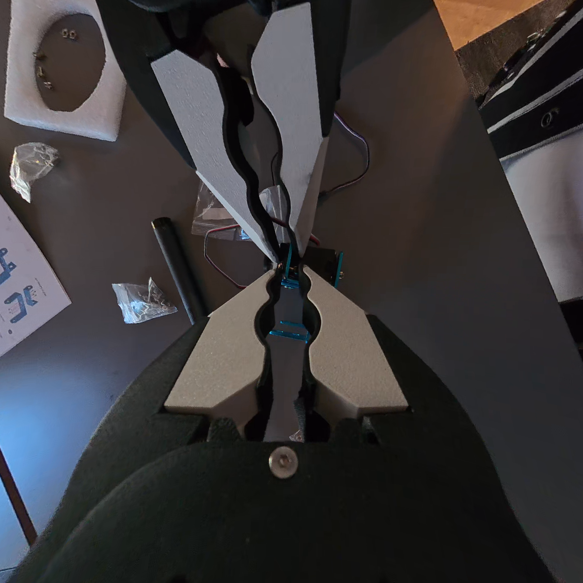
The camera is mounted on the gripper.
Query: Camera-to-printed sheet at 22,302 range? A rough figure will do.
Result: roughly 27 centimeters
Query: I want to know how far the black servo at 322,261 is from the camera. A rough figure will do.
Result: roughly 15 centimeters
Query: Checking: how far is the black screwdriver at 176,268 from the printed sheet at 22,302? A rough figure will do.
Result: roughly 20 centimeters
